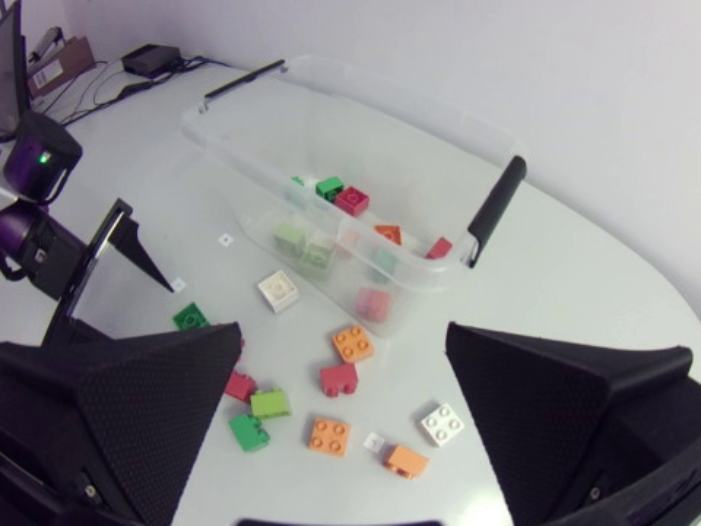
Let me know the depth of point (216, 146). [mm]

238

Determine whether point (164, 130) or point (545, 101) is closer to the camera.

point (545, 101)

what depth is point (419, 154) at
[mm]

333

